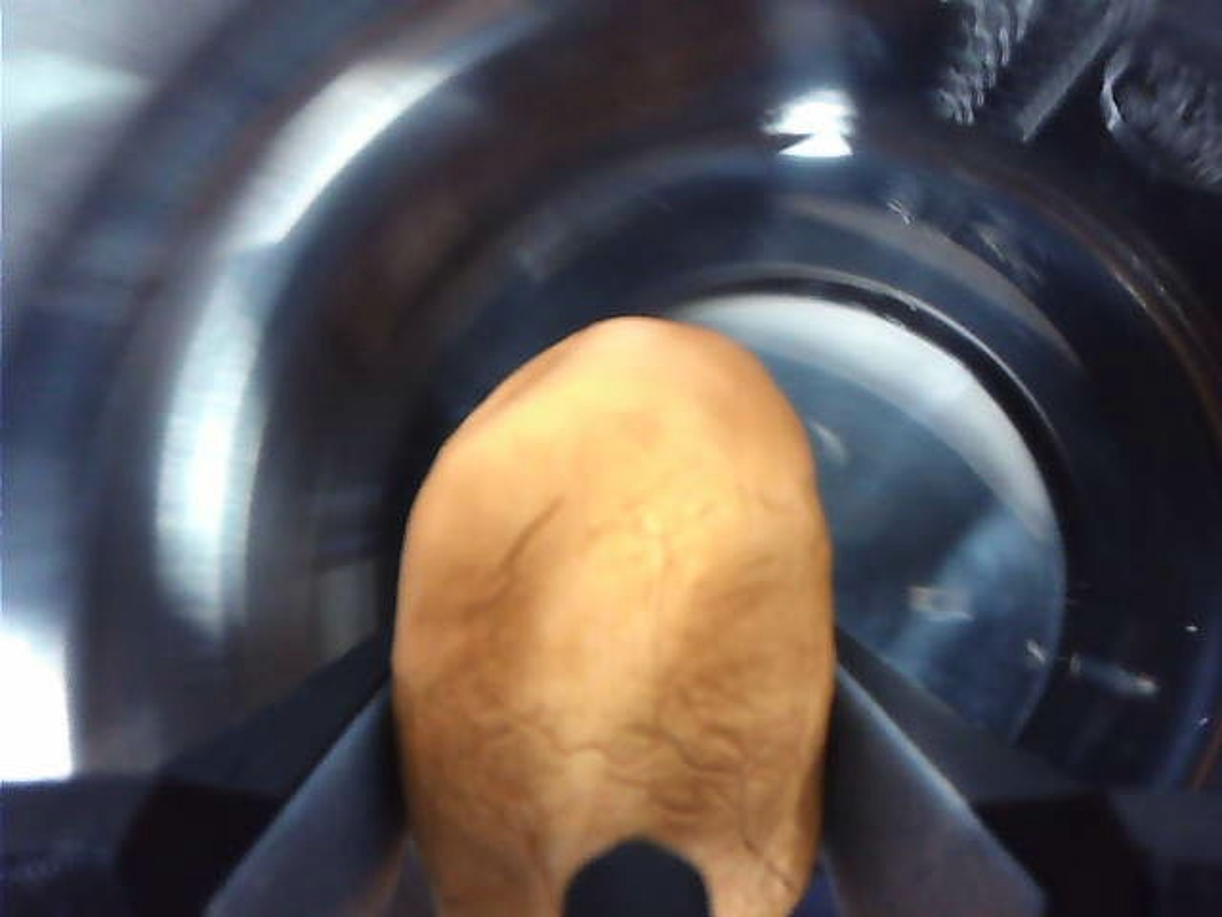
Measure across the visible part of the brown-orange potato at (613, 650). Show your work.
Physical span ≈ 5.8 cm
Endpoints: (613, 319), (613, 847)
Span in pixels = 847 - 319 = 528 px
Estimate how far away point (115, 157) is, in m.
0.116
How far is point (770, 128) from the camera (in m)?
0.171
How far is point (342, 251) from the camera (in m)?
0.146
